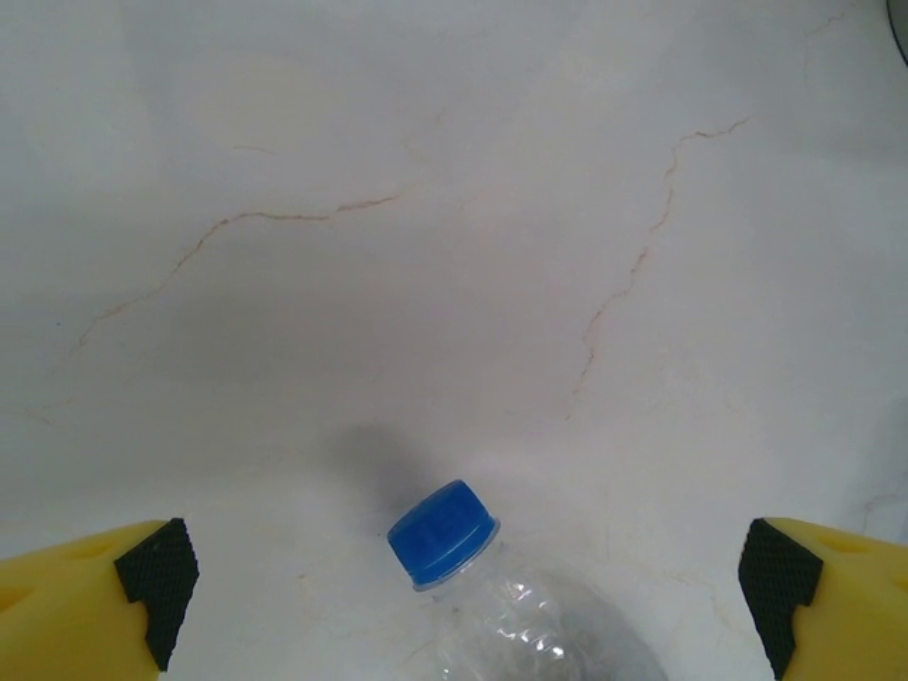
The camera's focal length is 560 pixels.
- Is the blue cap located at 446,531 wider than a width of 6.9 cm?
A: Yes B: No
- B
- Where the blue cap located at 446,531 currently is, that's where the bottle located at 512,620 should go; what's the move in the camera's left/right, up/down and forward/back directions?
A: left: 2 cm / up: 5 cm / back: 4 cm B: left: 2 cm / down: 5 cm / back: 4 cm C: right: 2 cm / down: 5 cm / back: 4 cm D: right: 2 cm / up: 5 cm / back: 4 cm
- A
